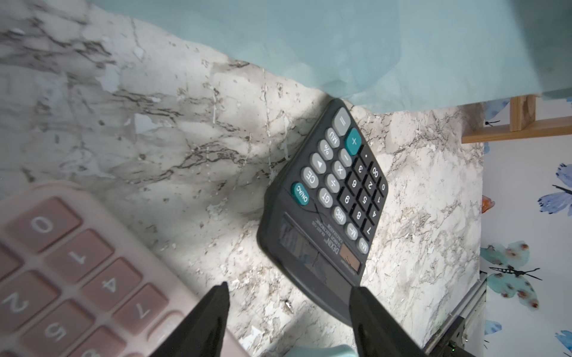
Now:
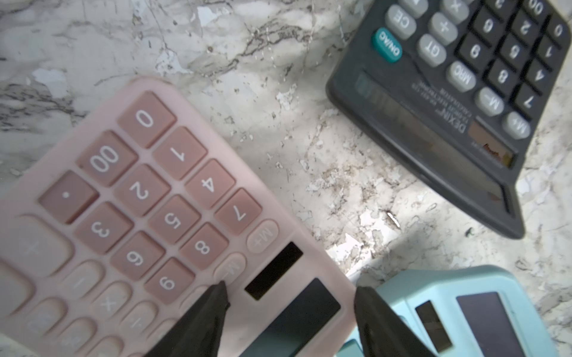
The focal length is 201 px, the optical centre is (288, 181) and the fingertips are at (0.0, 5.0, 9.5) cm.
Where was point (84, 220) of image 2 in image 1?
out of view
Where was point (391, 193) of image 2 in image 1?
[289, 285]
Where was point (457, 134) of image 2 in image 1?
[334, 255]
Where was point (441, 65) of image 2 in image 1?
[329, 208]
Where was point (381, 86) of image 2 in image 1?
[294, 224]
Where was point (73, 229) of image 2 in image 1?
out of view
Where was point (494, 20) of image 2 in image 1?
[357, 180]
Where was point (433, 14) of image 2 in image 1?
[328, 175]
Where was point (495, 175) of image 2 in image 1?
[349, 280]
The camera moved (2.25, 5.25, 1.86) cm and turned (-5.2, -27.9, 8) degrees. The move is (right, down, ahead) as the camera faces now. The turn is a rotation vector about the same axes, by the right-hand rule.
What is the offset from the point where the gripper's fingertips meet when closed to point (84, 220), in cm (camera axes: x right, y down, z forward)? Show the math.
In image 1: out of view, so can't triangulate
Estimated depth ≈ 7.7 cm
Right of the camera = (x - centre x) · depth / focal length = (84 - 288) · 7.7 / 201 = -7.8 cm
Down from the camera = (y - centre y) · depth / focal length = (220 - 181) · 7.7 / 201 = 1.5 cm
From the fingertips = (right, down, depth) - fingertips = (-7.8, 1.5, 7.7) - (0.0, 5.0, 9.5) = (-7.8, -3.5, -1.8) cm
Between the fingers? no
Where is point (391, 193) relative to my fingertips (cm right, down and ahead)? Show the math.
In image 1: (289, 285)
Lens distortion: small, but non-square pixels can throw off triangulation
Estimated depth ≈ 13.2 cm
Right of the camera = (x - centre x) · depth / focal length = (391 - 288) · 13.2 / 201 = 6.8 cm
Down from the camera = (y - centre y) · depth / focal length = (193 - 181) · 13.2 / 201 = 0.8 cm
From the fingertips = (right, down, depth) - fingertips = (6.8, 0.8, 13.2) - (0.0, 5.0, 9.5) = (6.8, -4.2, 3.7) cm
Between the fingers? no
